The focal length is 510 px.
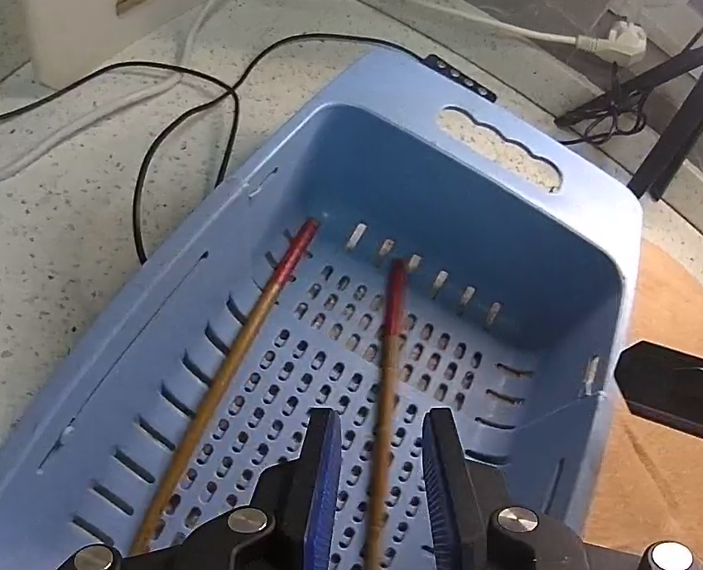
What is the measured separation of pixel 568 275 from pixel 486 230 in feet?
0.161

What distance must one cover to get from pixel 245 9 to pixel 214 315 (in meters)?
0.290

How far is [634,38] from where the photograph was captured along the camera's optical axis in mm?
347

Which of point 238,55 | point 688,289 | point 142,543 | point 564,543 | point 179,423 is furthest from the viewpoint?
point 238,55

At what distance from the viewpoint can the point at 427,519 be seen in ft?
0.716

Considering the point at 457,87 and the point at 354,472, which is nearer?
the point at 354,472

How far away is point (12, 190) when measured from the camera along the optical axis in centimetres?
24.9

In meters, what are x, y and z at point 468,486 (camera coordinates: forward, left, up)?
(0.087, -0.021, -0.037)

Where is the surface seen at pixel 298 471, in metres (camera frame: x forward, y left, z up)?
(0.101, 0.011, -0.039)

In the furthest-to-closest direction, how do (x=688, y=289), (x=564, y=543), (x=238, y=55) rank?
(x=238, y=55), (x=688, y=289), (x=564, y=543)

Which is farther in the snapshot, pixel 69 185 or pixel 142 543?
pixel 69 185

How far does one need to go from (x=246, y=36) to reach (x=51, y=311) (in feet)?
0.847

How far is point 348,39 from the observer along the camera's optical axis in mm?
391

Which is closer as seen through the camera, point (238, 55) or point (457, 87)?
point (457, 87)

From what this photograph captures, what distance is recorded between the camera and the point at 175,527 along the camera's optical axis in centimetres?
19.3

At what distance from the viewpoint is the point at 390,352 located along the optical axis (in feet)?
0.852

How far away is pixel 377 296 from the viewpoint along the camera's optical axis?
0.911 feet

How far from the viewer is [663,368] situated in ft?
0.427

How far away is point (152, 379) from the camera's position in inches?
7.93

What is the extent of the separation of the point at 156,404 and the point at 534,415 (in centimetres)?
17.8

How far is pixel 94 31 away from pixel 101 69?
0.095ft

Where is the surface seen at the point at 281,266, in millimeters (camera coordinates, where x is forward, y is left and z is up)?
(261, 36, 9)

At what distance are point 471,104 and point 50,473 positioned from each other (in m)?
0.264
